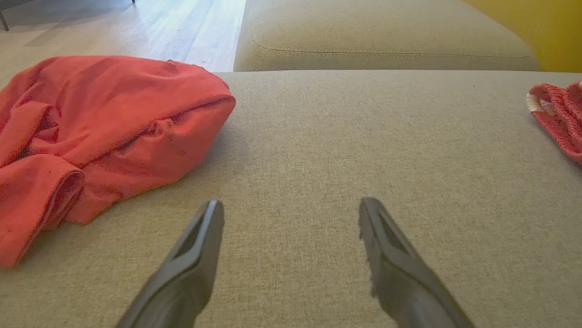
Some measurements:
Seen from the camera, which is farther off, the point at (565, 14) or the point at (72, 211)? Answer in a sentence. Answer: Ranking the point at (565, 14) and the point at (72, 211) by depth, the farther comes out as the point at (565, 14).
Looking at this photo, what's the depth of the point at (528, 193)? Answer in inches. Answer in a sentence. Answer: Along the camera's viewing axis, the point at (528, 193) is 9.1 inches out.
If you stretched a string from the point at (22, 51) straight to the point at (528, 193), how long would it be? Answer in inches. Answer in a sentence. Answer: The segment joining the point at (22, 51) and the point at (528, 193) has a length of 71.6 inches.
